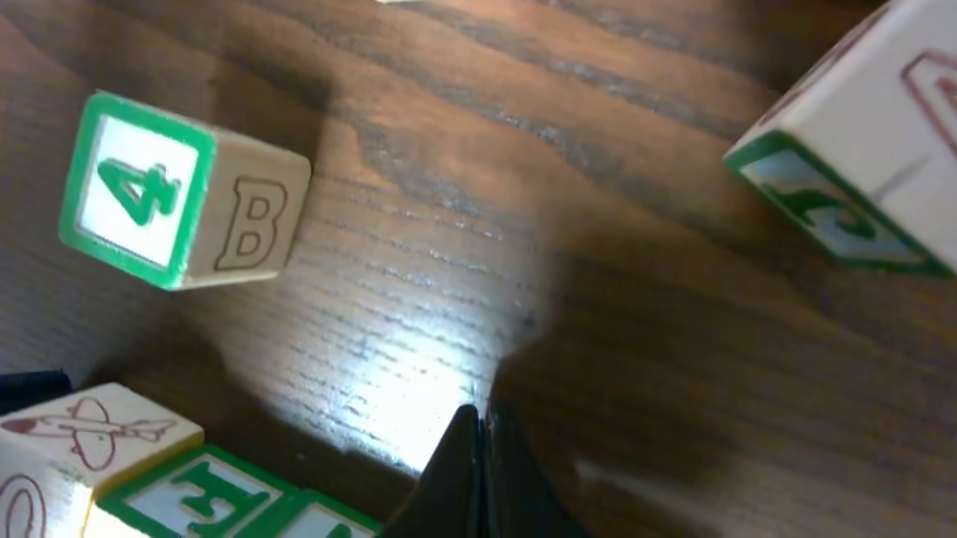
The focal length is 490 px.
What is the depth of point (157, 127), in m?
0.085
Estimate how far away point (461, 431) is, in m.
0.080
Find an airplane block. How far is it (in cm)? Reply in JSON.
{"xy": [204, 493], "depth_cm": 10.3}
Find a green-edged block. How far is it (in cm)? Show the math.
Position in the image: (853, 229)
Edges: (750, 142), (902, 271)
Apparent size = √((902 − 750)² + (271 − 142)²) = 199 px
True size ≈ 2.8 cm
Distance from the camera = focal length × true size ÷ apparent size = 490 × 2.8 ÷ 199 = 6.9 cm
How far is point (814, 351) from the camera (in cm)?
8.9
